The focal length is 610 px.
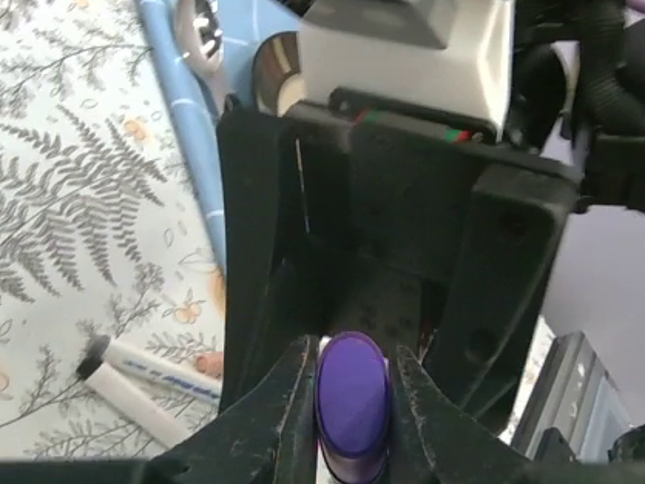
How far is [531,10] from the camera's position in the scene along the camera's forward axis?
0.644 feet

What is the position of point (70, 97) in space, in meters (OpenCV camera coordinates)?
(-0.145, -0.082, 0.362)

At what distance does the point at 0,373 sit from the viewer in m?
0.263

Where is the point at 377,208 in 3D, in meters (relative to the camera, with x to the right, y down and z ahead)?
(0.016, -0.009, 0.175)

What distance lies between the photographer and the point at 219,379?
0.326 m

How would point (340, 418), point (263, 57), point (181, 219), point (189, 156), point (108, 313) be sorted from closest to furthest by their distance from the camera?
point (340, 418)
point (108, 313)
point (181, 219)
point (189, 156)
point (263, 57)

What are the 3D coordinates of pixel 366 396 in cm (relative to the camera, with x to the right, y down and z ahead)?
(0.9, 3.0, 11.6)

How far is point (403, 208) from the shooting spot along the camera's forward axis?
171mm

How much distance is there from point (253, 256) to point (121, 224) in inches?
7.40

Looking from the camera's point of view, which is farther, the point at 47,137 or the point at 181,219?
the point at 181,219

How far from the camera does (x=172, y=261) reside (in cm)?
35.4

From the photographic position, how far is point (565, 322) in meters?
0.723

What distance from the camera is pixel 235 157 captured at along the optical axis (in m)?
0.172

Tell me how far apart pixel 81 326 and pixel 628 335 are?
2.053 ft

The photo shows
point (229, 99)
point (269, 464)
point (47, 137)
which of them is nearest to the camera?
point (269, 464)

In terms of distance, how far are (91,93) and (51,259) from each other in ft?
0.393

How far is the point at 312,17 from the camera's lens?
16.0cm

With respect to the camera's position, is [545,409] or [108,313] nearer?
[108,313]

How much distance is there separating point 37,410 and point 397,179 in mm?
197

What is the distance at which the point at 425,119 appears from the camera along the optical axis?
0.532ft

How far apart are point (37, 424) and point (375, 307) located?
164 millimetres

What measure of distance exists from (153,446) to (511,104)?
0.224 m

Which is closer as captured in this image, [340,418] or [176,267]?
[340,418]
